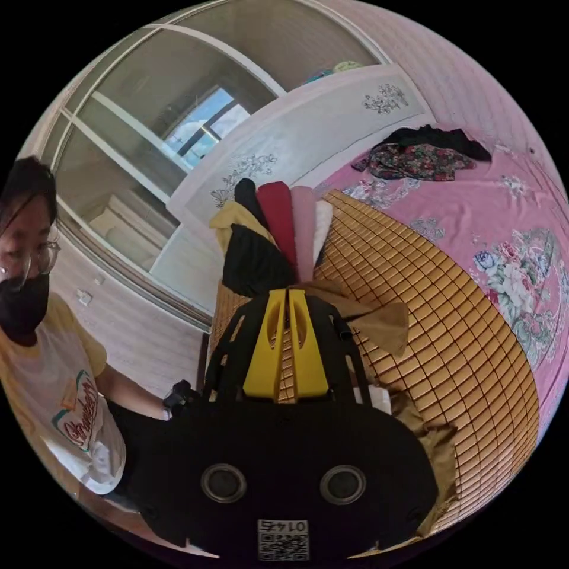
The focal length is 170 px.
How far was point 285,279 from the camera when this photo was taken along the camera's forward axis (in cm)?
33.0

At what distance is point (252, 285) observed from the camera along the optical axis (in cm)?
35.0

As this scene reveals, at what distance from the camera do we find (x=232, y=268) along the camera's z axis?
0.363 m

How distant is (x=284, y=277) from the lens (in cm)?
33.1

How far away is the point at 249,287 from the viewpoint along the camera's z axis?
358 millimetres
